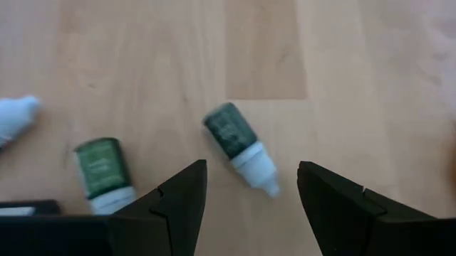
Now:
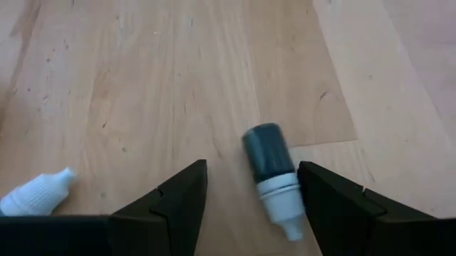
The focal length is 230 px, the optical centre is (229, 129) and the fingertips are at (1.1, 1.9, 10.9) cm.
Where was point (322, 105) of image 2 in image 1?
[282, 65]
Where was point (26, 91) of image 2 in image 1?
out of view
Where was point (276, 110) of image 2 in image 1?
[240, 64]
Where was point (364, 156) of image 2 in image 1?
[311, 114]
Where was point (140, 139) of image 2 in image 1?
[107, 78]
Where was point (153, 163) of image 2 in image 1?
[121, 102]
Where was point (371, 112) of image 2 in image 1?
[323, 76]
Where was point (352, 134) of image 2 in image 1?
[304, 93]
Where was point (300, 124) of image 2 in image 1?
[260, 80]
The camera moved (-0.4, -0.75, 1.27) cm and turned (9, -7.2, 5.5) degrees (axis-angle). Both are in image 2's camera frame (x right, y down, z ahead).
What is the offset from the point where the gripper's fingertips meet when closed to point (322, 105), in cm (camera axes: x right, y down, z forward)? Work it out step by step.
Same point in image 1: (282, 65)
Lens distortion: small
With the camera's turn undone = (282, 65) rotated by (-9, 7.2, -5.5) degrees = (306, 95)
Disparity in x = 306 − 322 = -16 px
Pixels from centre = 306 − 229 = 77 px
Depth = (focal length × move right − pixels from centre × move ahead) / disparity = (230 × (-0.4) − 77 × 1.27) / (-16) = (-92 − 97.79) / (-16) = -189.79 / (-16) = 11.9 cm
Right of the camera = (x − centre x) × depth / focal length = (322 − 229) × 11.9 / 230 = 4.8 cm
Down from the camera = (y − centre y) × depth / focal length = (105 − 129) × 11.9 / 230 = -1.2 cm
Offset = (right, down, depth) − fingertips = (4.8, -1.2, 11.9) − (1.1, 1.9, 10.9) = (3.7, -3.1, 1.0) cm
Between the fingers? no
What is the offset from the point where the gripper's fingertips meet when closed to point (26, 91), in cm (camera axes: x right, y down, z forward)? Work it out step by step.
Same point in image 1: out of view, so can't triangulate
Depth ≈ 13.2 cm
Right of the camera ≈ -11.8 cm
Down from the camera ≈ -2.2 cm
Offset = (right, down, depth) − fingertips = (-11.8, -2.2, 13.2) − (1.1, 1.9, 10.9) = (-12.9, -4.1, 2.3) cm
Between the fingers? no
